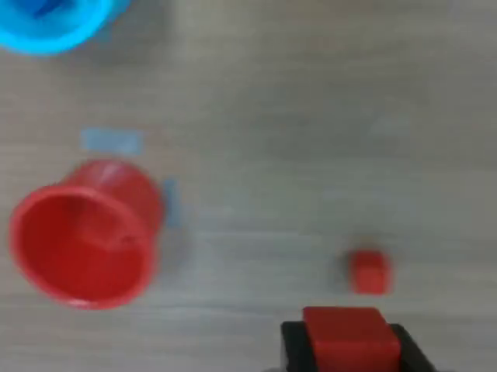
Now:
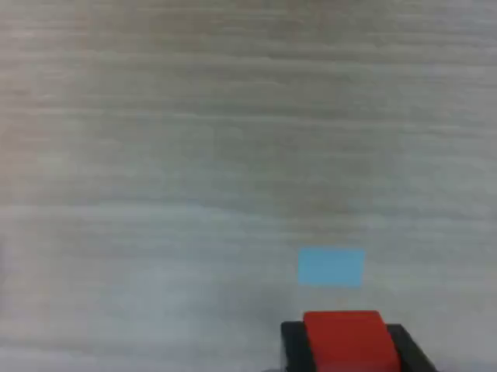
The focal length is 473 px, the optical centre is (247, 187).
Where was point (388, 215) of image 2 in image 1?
[404, 236]
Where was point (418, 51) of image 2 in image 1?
[418, 162]
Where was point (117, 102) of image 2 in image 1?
[270, 182]
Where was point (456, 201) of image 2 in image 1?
[438, 230]
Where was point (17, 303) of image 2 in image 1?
[201, 281]
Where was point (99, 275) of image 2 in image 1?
[248, 266]
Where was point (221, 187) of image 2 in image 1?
[318, 222]
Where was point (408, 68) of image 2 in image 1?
[414, 169]
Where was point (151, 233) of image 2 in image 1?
[278, 244]
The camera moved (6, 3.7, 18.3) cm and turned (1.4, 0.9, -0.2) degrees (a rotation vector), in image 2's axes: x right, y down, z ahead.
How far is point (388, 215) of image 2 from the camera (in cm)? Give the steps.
In image 1: (404, 236)
Lens distortion: small
Without the rotation = (404, 236) rotated by (-1.4, -0.9, 0.2) degrees = (396, 248)
Disparity in y = 248 − 215 = 33 px
Pixels from centre = 248 − 187 = 61 px
Depth = (focal length × move down − pixels from centre × move ahead) ÷ disparity = (473 × 3.7 − 61 × 18.3) ÷ 33 = (1750.1 − 1116.3) ÷ 33 = 633.8 ÷ 33 = 19.2 cm
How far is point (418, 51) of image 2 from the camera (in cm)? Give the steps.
In image 1: (418, 162)
Lens distortion: small
Without the rotation = (418, 162) rotated by (-1.4, -0.9, 0.2) degrees = (410, 174)
Disparity in y = 174 − 51 = 123 px
Pixels from centre = 174 − 187 = -13 px
Depth = (focal length × move down − pixels from centre × move ahead) ÷ disparity = (473 × 3.7 − (-13) × 18.3) ÷ 123 = (1750.1 − (-237.9)) ÷ 123 = 1988 ÷ 123 = 16.2 cm
